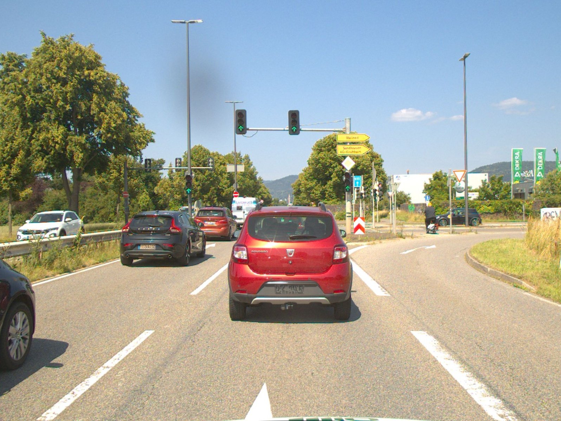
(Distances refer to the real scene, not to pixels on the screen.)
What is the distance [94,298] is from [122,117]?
4440cm

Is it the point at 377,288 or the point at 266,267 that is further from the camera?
the point at 377,288

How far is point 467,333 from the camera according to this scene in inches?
275

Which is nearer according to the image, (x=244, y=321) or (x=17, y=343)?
(x=17, y=343)

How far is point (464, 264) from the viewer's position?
52.2 feet

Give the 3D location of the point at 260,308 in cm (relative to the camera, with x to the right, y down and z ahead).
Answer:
(-30, 143, 868)

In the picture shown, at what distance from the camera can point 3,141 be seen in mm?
42437

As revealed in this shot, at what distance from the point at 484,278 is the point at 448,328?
592 cm

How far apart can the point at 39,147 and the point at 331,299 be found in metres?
47.1

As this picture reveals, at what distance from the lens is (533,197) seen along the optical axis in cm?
6399

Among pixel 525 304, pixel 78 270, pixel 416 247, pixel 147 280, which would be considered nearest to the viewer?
pixel 525 304

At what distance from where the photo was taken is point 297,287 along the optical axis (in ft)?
24.4

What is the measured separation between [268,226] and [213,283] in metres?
4.45

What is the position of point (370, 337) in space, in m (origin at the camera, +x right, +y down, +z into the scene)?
(1.08, 1.46, 6.82)

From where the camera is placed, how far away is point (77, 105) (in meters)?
50.7

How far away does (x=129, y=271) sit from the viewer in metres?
14.0

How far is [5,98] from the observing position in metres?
48.8

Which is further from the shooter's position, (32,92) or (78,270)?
(32,92)

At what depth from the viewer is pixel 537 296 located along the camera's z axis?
32.2 ft

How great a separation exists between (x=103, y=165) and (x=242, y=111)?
105 ft

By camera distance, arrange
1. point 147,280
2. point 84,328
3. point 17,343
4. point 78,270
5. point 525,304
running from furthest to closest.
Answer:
point 78,270
point 147,280
point 525,304
point 84,328
point 17,343

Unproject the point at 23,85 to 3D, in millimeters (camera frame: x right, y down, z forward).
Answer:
(-22074, -10217, 49630)

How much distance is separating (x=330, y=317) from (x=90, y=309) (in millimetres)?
3730
